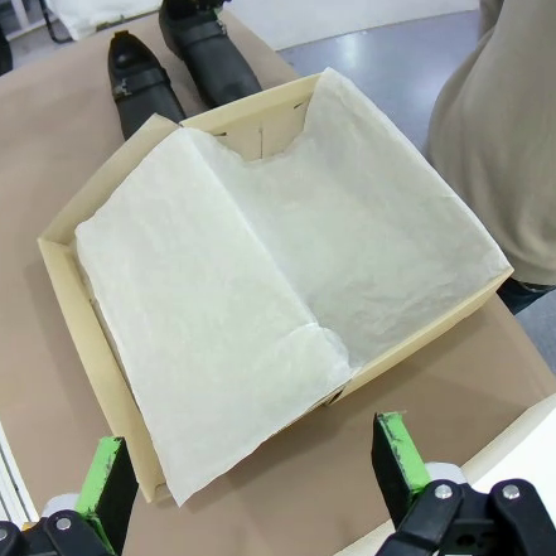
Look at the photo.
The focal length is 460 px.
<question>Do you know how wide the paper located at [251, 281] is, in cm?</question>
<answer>40</answer>
